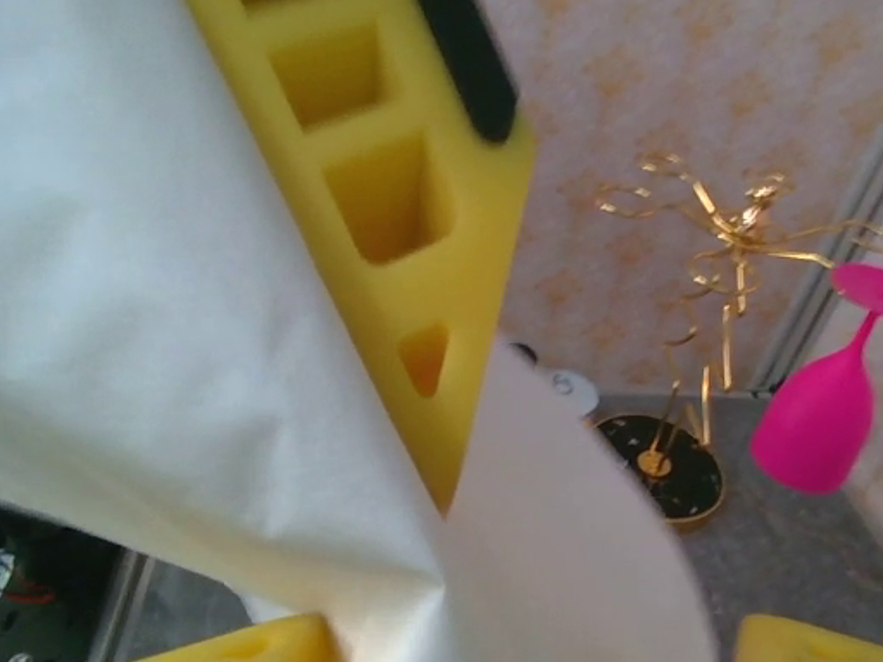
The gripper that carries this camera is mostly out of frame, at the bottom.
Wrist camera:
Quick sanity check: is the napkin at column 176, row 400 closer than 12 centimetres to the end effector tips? yes
